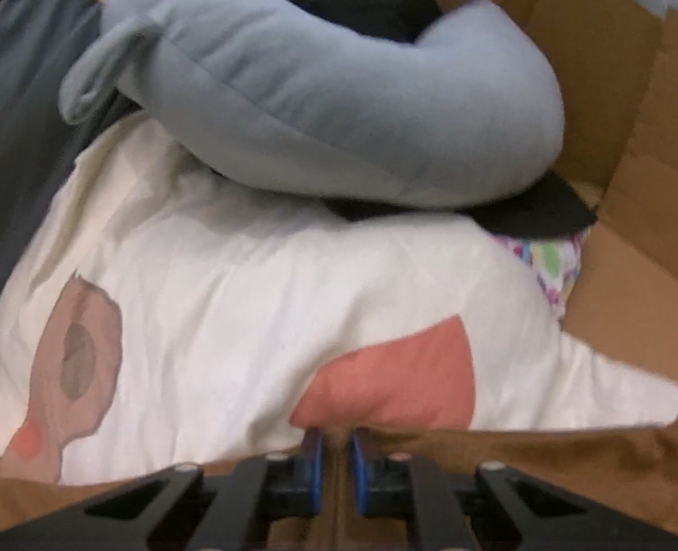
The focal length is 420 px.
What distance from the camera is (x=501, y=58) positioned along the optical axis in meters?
0.19

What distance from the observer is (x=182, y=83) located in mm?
146

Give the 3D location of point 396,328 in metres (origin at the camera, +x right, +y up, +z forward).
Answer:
(0.022, -0.020, 0.161)

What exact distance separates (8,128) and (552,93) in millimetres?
296

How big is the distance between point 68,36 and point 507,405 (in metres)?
0.30

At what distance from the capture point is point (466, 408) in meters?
0.15

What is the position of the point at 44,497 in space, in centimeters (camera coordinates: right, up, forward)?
(-13.3, -9.3, 13.4)

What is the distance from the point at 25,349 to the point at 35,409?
3.4 cm

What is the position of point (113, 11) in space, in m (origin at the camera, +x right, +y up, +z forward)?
(-0.106, 0.133, 0.152)

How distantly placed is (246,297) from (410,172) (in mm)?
84

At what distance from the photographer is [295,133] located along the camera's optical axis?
0.15 metres

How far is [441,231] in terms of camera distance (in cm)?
18.4

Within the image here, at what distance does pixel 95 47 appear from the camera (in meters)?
0.13

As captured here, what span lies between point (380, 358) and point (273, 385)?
0.136 feet

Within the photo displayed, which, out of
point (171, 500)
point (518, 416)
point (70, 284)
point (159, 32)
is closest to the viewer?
point (171, 500)

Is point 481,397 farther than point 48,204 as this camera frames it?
No

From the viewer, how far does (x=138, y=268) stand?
0.605 ft

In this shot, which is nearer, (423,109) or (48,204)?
(423,109)

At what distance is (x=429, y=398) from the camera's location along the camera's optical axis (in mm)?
153

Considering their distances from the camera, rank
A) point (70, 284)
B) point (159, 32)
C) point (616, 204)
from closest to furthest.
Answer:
point (159, 32), point (70, 284), point (616, 204)

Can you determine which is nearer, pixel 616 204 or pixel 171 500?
pixel 171 500

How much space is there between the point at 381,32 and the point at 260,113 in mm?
102

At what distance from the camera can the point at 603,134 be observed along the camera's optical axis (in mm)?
284
